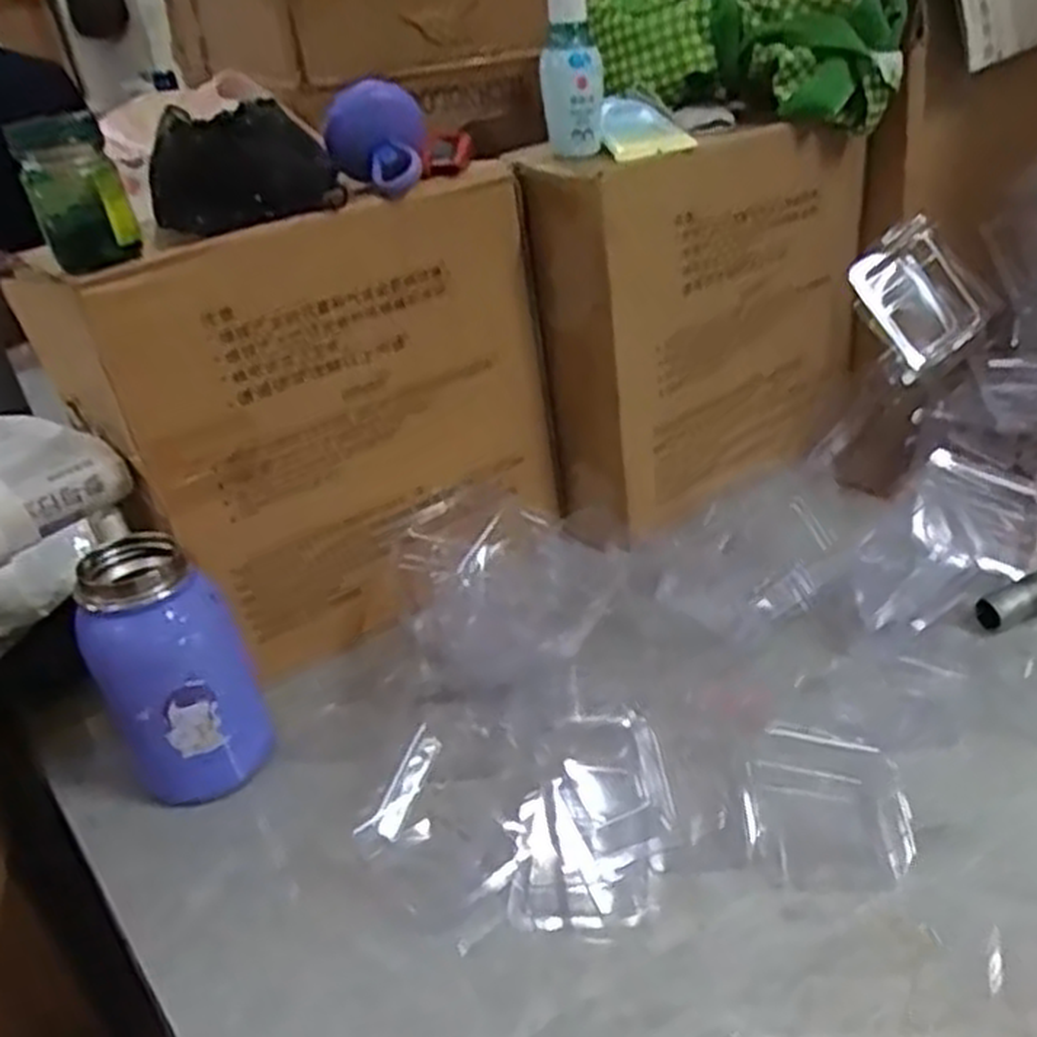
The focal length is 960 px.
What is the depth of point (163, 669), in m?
0.49
